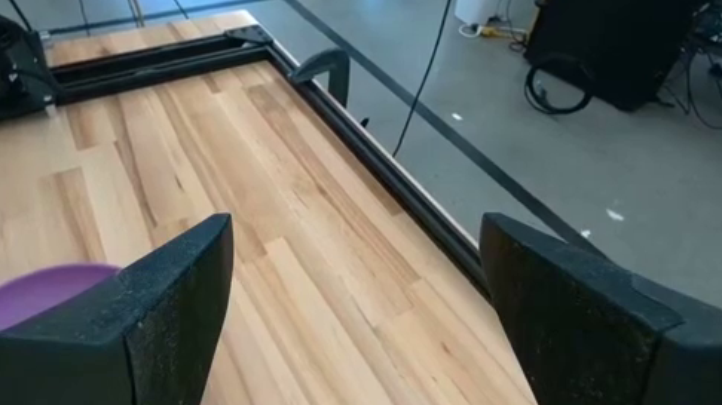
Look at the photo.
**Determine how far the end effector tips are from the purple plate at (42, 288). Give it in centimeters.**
~40.7 cm

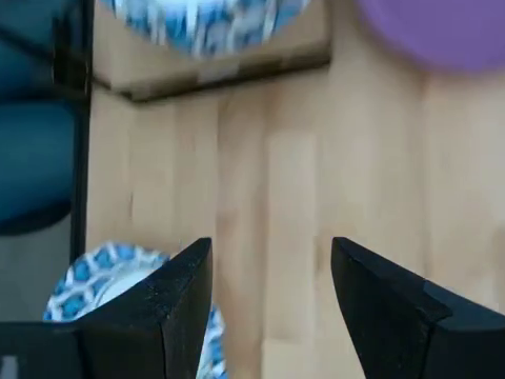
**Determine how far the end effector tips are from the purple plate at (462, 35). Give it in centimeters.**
~27.8 cm

